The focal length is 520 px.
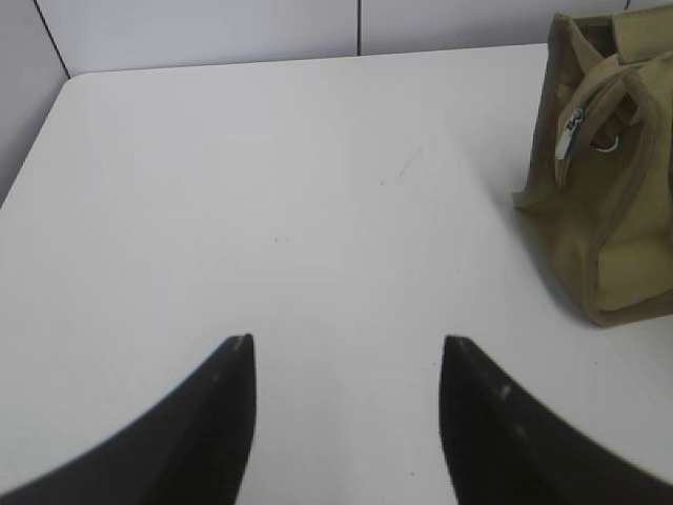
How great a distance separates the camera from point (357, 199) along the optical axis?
49.8 cm

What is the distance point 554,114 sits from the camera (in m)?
0.38

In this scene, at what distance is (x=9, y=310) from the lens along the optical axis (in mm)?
421

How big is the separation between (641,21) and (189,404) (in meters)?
0.34

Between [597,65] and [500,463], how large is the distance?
31.4 centimetres

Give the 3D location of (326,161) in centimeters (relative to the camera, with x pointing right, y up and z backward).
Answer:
(-1.0, 7.7, -53.8)

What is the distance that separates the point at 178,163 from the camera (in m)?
0.54

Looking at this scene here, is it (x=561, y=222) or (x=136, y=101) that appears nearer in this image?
(x=561, y=222)

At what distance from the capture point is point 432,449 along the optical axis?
338 mm

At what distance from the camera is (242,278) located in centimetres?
43.6

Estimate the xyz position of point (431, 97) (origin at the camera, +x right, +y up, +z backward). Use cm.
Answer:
(11.2, 16.3, -61.2)

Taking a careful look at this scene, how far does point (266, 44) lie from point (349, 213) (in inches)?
12.25

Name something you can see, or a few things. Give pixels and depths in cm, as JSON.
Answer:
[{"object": "bag", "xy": [621, 210], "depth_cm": 33.8}]

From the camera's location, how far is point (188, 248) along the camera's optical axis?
46.1 centimetres

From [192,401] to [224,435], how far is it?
0.01m

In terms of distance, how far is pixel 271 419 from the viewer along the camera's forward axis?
35.3 cm

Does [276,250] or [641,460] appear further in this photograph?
[276,250]

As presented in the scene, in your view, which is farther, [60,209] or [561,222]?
[60,209]
